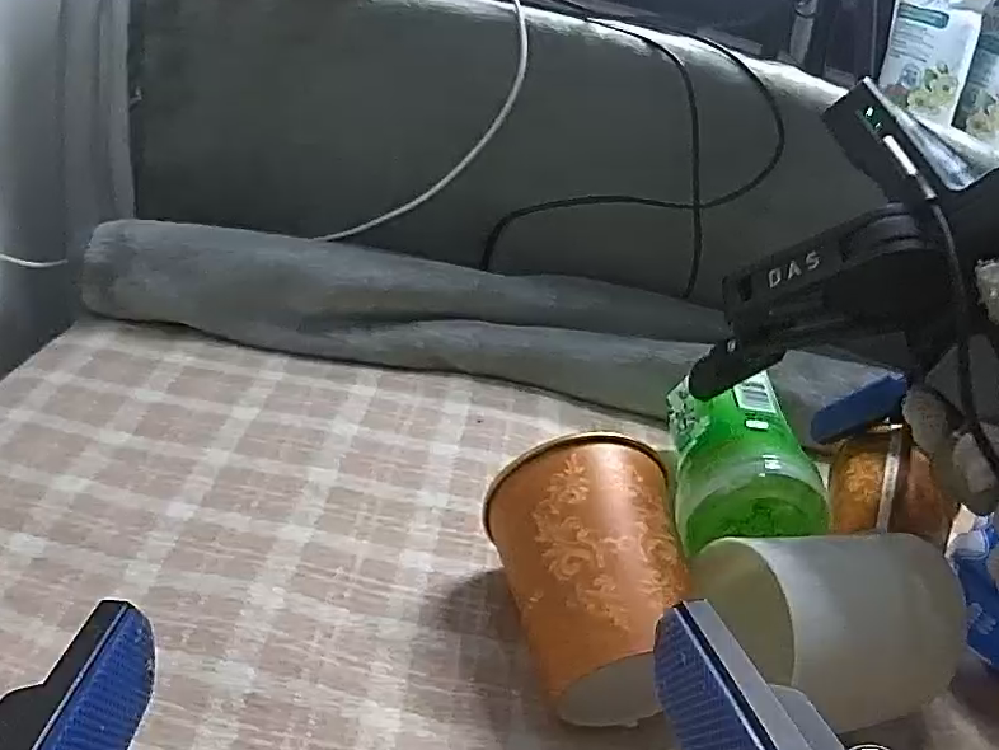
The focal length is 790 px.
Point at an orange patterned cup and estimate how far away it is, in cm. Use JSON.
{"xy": [578, 523], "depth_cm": 24.7}
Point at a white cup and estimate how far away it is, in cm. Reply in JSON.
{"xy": [839, 620], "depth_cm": 20.3}
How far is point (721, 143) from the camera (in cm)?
38.8
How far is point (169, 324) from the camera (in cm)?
43.3
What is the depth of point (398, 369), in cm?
42.6
